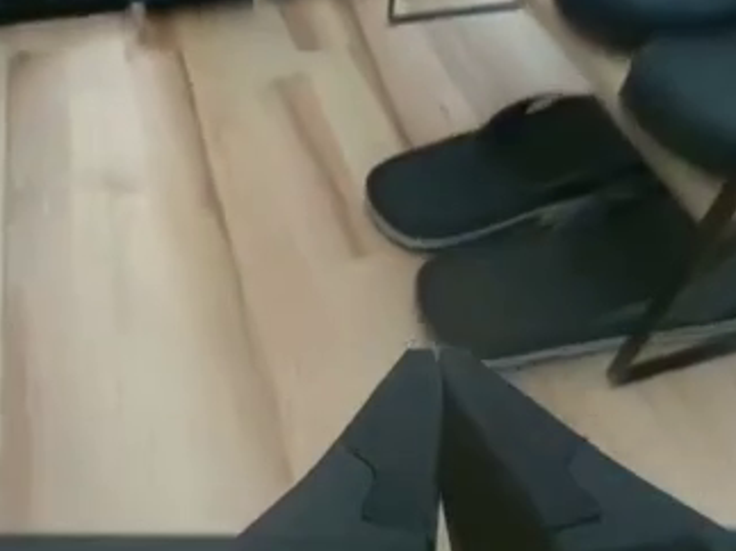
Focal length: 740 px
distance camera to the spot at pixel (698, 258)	0.33 m
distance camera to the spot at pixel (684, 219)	0.47 m
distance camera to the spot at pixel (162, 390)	0.40 m
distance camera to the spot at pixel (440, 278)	0.44 m
